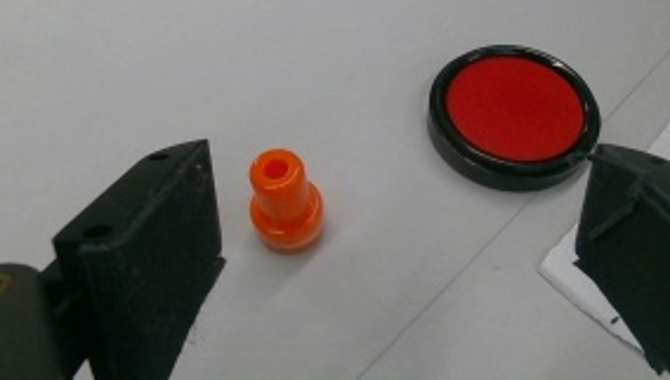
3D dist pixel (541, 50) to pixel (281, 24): 12.4 centimeters.
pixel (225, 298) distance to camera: 18.0 centimeters.
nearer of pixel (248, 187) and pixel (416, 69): Pixel (248, 187).
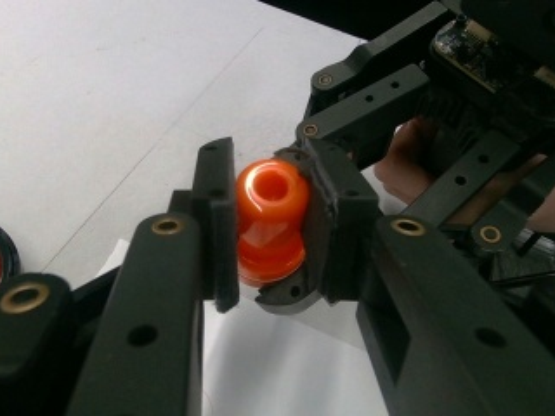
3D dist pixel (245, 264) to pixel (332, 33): 36.4 centimeters.
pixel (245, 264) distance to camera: 10.3 centimeters.
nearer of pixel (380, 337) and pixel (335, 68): Pixel (380, 337).
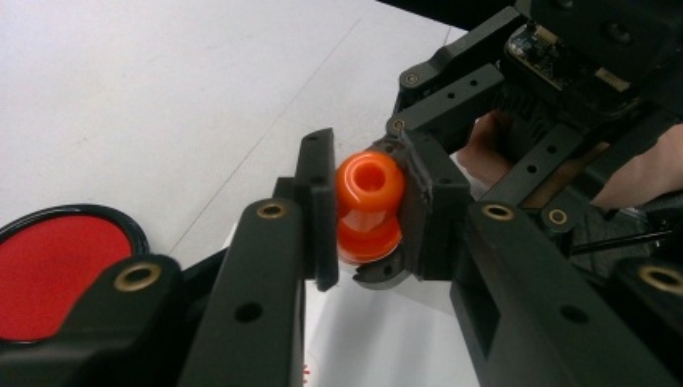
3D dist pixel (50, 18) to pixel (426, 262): 34.0 centimeters.
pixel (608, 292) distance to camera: 6.1 centimeters.
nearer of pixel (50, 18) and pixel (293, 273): Pixel (293, 273).
